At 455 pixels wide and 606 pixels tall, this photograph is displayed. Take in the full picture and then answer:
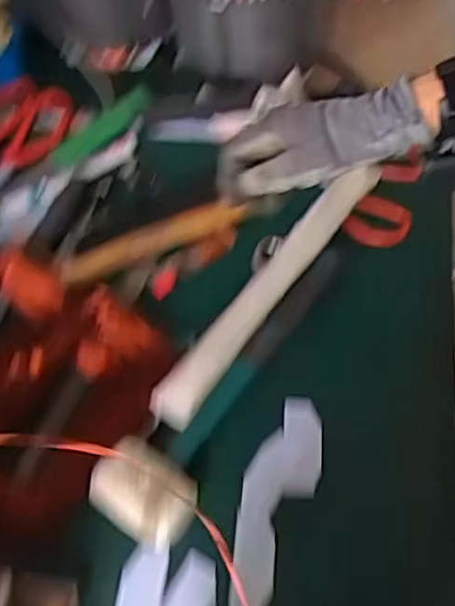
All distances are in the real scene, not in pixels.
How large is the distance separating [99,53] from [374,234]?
0.350 metres

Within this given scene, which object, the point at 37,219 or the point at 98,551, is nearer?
the point at 98,551

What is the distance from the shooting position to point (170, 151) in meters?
0.702

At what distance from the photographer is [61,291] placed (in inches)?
22.91

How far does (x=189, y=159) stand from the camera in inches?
27.35

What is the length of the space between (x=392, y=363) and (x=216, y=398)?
0.251 metres

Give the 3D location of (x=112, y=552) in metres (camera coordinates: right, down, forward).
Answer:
(-0.082, 0.181, 0.497)

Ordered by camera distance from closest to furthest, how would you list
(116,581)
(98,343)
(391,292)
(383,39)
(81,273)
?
(116,581) < (98,343) < (81,273) < (391,292) < (383,39)

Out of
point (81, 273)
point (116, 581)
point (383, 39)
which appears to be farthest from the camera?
point (383, 39)

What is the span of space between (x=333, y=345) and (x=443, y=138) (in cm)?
32.2

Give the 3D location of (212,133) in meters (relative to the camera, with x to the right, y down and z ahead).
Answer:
(-0.014, -0.172, 0.685)

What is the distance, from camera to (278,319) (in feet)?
1.917

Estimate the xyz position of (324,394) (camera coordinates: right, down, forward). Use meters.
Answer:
(0.107, 0.101, 0.734)

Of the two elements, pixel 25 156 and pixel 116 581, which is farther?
pixel 25 156

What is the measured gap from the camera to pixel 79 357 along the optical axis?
1.843 ft

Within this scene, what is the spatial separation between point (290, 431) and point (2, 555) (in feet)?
0.738

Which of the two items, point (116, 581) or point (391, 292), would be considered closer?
point (116, 581)

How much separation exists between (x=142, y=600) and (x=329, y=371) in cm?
32.7

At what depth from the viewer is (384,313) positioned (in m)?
0.697

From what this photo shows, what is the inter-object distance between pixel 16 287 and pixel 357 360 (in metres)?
0.356

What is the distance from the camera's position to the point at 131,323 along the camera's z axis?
0.560 m

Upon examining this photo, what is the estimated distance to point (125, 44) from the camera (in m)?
0.711

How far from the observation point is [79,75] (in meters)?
0.686
